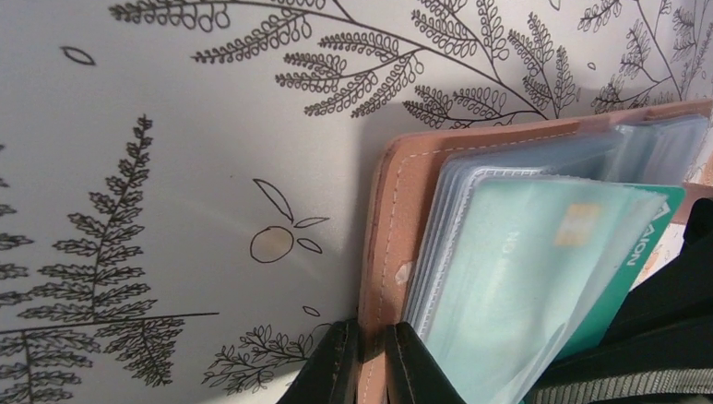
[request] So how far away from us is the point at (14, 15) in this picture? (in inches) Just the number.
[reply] 1.7
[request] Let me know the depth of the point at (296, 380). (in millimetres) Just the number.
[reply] 66
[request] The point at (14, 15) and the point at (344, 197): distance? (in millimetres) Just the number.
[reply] 53
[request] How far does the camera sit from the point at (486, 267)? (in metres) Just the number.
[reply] 0.094
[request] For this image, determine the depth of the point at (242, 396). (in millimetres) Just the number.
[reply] 87
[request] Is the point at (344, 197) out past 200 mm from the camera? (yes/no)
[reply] No
